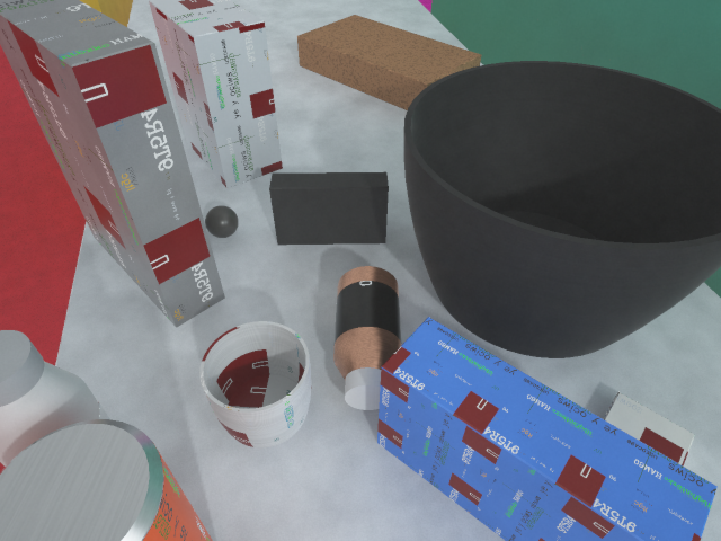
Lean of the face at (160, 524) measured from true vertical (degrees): 0
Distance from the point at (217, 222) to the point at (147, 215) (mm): 126
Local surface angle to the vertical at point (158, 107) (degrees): 0
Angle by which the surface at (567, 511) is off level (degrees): 90
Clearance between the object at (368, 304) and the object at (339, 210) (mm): 76
